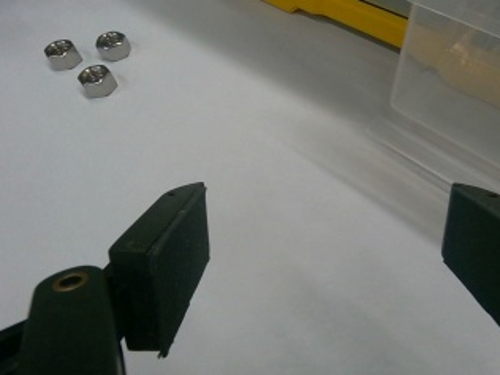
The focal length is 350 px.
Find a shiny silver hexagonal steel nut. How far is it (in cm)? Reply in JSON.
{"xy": [62, 53], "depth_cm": 26.3}
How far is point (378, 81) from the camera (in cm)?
24.1
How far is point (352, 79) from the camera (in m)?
0.243
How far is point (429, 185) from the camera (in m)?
0.193
